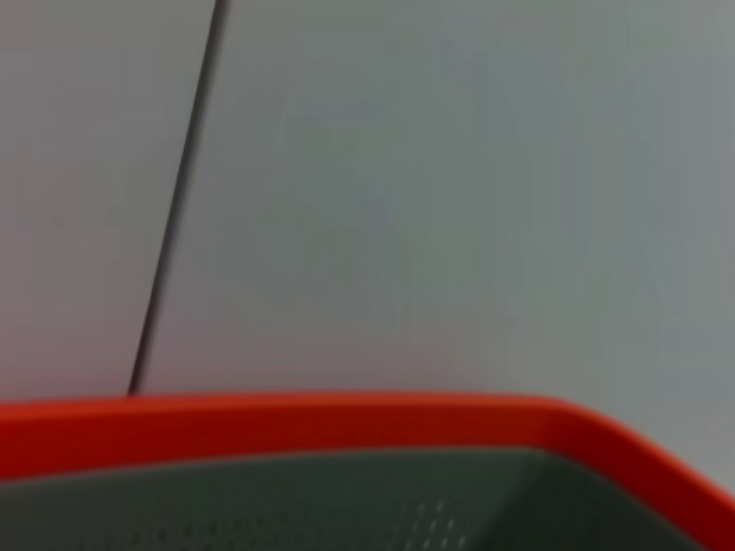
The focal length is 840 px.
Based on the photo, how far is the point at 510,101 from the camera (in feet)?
1.148

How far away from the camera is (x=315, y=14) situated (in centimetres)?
28.9

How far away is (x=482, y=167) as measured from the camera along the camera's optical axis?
1.171ft

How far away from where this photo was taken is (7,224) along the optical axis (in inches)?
10.28

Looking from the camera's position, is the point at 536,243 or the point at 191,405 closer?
the point at 191,405

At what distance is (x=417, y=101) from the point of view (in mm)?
325

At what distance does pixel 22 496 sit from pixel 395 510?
0.532 ft

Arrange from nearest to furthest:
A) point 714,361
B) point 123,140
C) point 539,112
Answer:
point 123,140
point 539,112
point 714,361

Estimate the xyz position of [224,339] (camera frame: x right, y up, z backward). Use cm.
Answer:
(-5.5, -2.4, -32.1)

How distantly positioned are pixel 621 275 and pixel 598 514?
125 mm

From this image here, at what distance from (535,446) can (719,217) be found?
17.3 cm

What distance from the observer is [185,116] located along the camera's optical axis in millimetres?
278

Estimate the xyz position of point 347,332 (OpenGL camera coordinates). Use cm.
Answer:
(-0.8, -2.4, -35.4)

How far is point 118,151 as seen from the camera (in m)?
0.271

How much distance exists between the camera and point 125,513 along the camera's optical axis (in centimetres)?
30.0

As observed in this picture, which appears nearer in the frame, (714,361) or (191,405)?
(191,405)

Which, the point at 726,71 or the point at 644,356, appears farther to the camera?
the point at 644,356

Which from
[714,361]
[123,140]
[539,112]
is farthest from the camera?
[714,361]

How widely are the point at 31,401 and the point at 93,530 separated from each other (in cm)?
5.1

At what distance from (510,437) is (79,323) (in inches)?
8.02

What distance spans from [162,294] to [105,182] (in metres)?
0.047

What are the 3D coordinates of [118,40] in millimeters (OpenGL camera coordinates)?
(-75, 70, -258)

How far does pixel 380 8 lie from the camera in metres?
0.301
